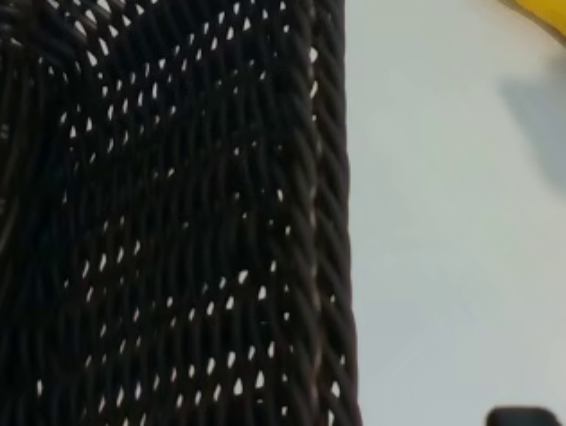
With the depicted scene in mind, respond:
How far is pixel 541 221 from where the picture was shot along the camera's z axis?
32.0 cm

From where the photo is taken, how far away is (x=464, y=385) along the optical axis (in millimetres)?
283

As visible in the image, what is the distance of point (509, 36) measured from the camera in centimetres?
33.5

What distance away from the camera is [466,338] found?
289 millimetres

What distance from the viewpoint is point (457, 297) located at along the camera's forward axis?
0.291 m

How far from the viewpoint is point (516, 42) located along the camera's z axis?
33.7 centimetres

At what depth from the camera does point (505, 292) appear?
303mm

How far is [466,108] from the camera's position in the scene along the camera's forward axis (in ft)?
1.033
